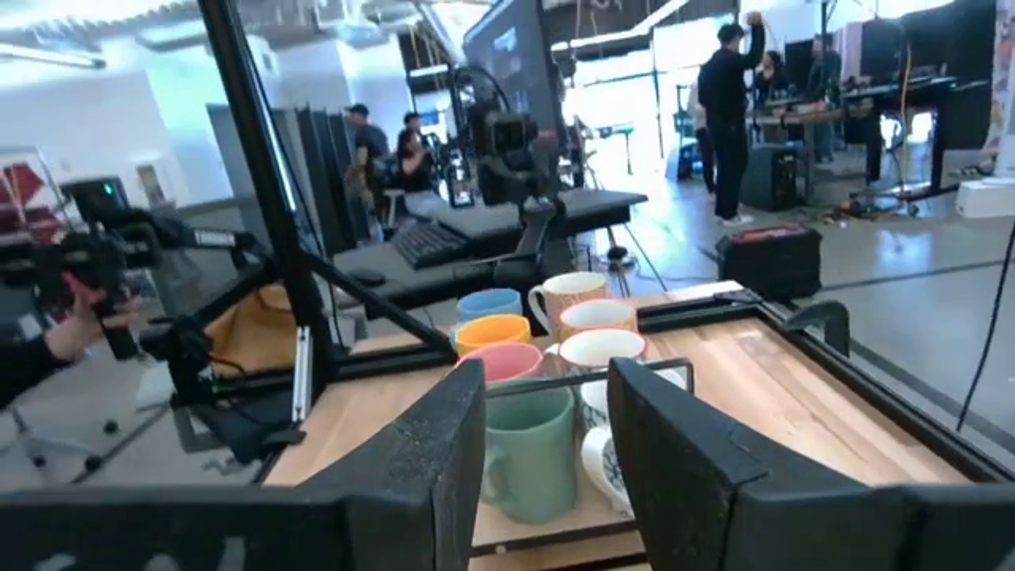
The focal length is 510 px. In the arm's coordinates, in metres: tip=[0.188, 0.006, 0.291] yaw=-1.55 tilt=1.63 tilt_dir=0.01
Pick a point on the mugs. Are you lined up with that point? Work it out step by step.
Mugs: at (532, 436)
Where the gripper would land if lowered straight down: below the image
Offset right in the image ≈ -0.014 m
Offset up in the image ≈ 0.247 m
Image right, in the arm's axes = (cos(yaw), sin(yaw)) = (cos(-1.55), sin(-1.55)) = (0.021, -1.000)
Image up, in the arm's axes = (-sin(yaw), cos(yaw)) = (1.000, 0.021)
Move = offset right * image right + offset up * image up = -0.014 * (0.021, -1.000) + 0.247 * (1.000, 0.021) = (0.247, 0.019) m
Goal = tip + move = (0.188, 0.006) + (0.247, 0.019) = (0.435, 0.025) m
Length of the move = sqrt(0.247^2 + 0.019^2) = 0.248 m
Lined up (within 0.02 m)? 0.248 >= 0.02, so no
